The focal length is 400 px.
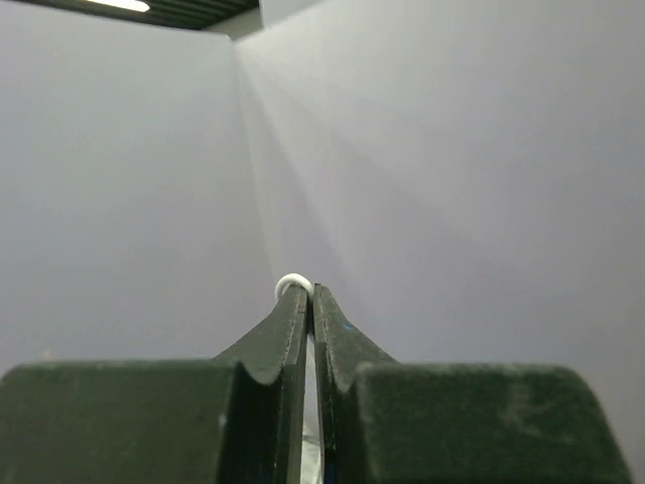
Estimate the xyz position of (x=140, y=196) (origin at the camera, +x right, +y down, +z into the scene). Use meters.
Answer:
(-0.311, -0.088, 0.703)

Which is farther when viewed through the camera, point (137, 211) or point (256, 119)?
point (256, 119)

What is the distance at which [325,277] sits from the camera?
0.88 metres

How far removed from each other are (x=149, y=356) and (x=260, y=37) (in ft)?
2.15

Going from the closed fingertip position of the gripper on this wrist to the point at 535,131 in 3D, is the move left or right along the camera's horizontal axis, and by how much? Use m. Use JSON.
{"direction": "right", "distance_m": 0.304}

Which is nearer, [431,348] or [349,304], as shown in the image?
[431,348]

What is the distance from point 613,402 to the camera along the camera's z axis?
0.62 m

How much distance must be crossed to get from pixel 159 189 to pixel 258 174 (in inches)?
9.78

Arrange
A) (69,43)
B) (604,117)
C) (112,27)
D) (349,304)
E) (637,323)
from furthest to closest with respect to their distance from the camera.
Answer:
(349,304) > (112,27) > (69,43) > (637,323) > (604,117)

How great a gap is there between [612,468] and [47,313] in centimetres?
70.2

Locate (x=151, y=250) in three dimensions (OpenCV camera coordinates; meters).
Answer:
(-0.300, 0.009, 0.724)

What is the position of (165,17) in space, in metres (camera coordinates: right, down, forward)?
(-1.367, -2.093, 3.591)

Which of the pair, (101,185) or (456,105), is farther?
(101,185)

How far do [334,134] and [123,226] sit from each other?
41.2 centimetres

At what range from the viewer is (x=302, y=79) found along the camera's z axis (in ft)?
2.47

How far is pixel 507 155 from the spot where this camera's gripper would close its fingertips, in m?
0.53

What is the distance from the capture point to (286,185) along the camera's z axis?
86.6 centimetres

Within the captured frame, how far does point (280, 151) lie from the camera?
2.786 ft

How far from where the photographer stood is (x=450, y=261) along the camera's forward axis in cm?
67.8

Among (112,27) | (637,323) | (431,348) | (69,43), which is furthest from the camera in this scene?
(431,348)

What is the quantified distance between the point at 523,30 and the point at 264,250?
67.4 centimetres

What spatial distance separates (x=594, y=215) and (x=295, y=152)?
0.53m

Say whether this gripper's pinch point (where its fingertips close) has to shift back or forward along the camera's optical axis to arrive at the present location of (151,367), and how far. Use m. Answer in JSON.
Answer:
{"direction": "back", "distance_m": 0.116}

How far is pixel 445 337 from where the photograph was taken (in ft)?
2.42

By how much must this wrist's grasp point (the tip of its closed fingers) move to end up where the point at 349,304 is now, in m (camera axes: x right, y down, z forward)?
(0.076, 0.108, 0.710)

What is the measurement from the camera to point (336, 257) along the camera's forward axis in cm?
83.9

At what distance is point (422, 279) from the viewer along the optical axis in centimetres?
72.4
